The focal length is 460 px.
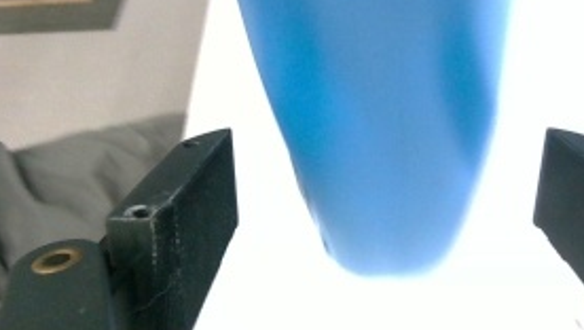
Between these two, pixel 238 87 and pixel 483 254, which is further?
pixel 238 87

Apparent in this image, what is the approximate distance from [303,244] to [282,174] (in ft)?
0.153

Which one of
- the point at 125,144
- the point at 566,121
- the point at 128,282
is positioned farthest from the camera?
the point at 125,144

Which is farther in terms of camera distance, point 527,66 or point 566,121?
point 527,66

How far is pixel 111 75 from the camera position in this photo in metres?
1.214

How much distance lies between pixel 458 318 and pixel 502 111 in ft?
0.418

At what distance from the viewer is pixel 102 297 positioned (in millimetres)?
62

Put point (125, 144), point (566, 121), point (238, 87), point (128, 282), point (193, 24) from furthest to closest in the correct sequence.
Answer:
point (193, 24) → point (125, 144) → point (238, 87) → point (566, 121) → point (128, 282)

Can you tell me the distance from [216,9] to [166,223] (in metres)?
0.318

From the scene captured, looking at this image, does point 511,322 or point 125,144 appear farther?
point 125,144

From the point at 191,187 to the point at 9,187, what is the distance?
0.399m

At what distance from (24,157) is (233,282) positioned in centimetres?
28.7

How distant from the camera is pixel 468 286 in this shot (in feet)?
0.768

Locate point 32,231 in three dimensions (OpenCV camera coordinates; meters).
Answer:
(-0.205, 0.052, 0.397)

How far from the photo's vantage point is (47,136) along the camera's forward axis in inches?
46.13

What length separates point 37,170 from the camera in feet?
1.418

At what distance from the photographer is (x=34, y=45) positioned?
4.326ft

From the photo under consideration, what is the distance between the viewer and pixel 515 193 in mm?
248

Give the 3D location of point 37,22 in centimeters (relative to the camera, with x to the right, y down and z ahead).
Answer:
(-71.6, -40.7, 135.9)

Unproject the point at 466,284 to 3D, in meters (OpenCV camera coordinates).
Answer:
(0.091, 0.062, 0.235)

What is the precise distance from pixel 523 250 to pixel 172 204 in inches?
8.54

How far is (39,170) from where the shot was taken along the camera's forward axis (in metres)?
0.432

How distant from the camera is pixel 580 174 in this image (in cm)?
8.2
